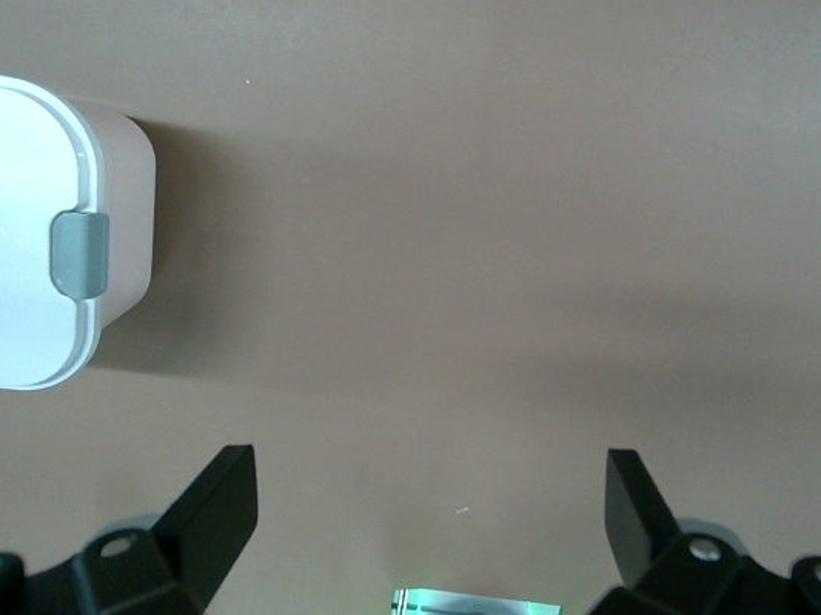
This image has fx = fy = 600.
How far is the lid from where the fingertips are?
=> around 411 millimetres
